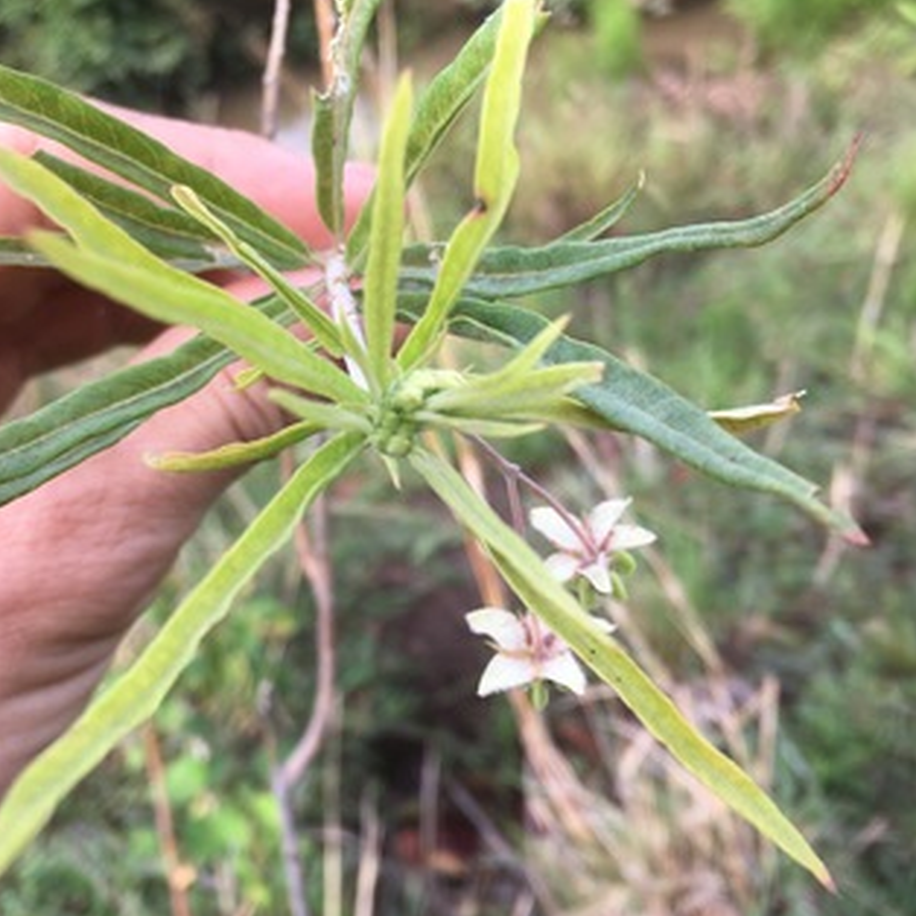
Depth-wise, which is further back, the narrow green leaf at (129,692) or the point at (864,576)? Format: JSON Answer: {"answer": "point at (864,576)"}
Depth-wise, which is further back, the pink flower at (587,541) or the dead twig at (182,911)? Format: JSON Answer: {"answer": "dead twig"}
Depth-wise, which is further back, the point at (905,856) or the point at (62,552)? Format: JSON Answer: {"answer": "point at (905,856)"}
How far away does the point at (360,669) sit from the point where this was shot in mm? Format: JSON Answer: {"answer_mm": 677}
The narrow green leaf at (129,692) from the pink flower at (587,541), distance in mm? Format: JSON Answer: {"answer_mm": 73}
